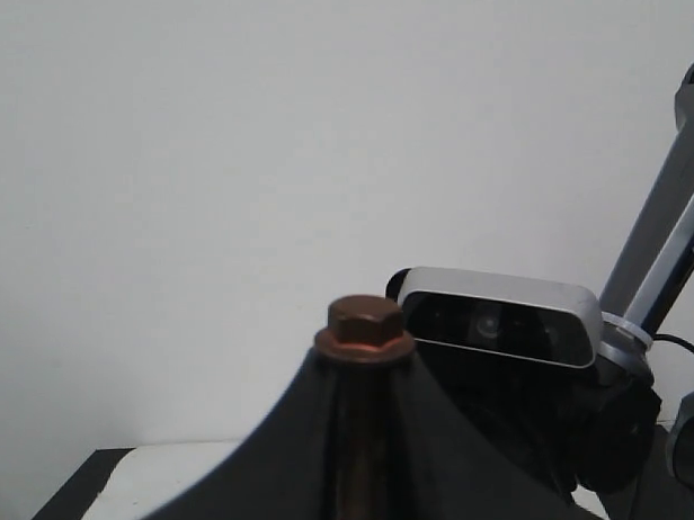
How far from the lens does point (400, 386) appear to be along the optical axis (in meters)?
0.099

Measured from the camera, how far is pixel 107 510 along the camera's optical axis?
67.5 centimetres

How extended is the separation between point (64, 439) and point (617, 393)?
73.7 cm

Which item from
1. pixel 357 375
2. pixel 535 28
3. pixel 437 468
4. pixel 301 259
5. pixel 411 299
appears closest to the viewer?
pixel 437 468

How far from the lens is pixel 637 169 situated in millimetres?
625

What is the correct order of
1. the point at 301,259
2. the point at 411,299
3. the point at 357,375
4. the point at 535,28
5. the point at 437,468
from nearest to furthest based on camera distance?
1. the point at 437,468
2. the point at 357,375
3. the point at 411,299
4. the point at 535,28
5. the point at 301,259

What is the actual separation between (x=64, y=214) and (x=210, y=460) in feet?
1.193

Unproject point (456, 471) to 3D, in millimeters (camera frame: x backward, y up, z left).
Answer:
(-74, -27, -14)

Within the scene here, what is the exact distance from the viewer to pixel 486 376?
23.4 cm

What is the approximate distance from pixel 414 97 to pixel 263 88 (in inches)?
6.51

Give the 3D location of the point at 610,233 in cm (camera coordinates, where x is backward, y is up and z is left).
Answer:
(-65.4, 3.1, -30.9)

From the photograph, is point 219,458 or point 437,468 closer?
point 437,468

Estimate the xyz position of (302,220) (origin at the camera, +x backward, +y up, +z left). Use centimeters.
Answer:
(-65.9, 4.8, 5.3)

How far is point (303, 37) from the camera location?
0.579 meters

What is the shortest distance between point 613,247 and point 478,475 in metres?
0.661

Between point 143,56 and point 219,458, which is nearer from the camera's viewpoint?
point 143,56

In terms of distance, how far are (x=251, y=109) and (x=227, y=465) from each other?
579 millimetres

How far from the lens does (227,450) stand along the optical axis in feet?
2.523

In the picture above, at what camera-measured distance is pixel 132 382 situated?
0.756 metres

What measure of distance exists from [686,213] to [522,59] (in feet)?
1.004

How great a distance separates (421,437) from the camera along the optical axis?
0.272ft

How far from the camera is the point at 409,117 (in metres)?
0.606
